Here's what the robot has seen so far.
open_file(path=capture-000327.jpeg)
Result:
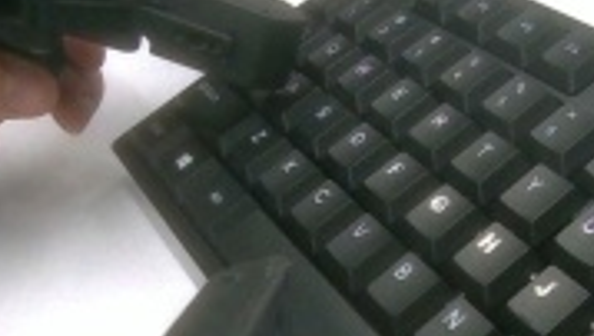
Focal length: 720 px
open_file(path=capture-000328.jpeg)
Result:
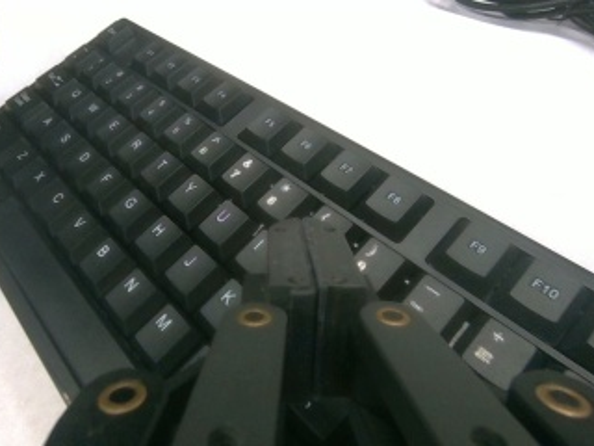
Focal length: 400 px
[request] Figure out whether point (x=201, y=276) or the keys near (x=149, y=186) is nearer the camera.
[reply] point (x=201, y=276)
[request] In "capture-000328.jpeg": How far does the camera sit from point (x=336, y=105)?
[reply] 18.9 cm
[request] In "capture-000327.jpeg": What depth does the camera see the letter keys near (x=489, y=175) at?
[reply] 17.5 cm
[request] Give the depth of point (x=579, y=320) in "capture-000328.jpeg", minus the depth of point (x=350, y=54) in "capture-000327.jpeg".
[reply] -12.8 cm
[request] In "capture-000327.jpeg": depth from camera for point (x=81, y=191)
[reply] 27.4 cm
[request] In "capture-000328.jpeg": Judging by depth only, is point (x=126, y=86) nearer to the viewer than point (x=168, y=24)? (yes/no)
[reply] yes
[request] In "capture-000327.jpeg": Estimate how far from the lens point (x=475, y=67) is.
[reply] 20.4 cm
